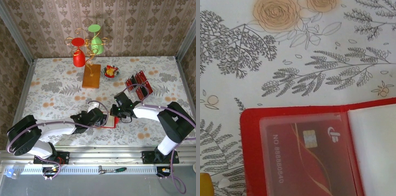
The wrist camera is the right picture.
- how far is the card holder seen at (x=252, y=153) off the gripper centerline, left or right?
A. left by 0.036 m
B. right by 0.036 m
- A
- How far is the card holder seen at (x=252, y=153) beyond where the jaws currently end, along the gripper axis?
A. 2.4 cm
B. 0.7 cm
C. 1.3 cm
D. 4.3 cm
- A
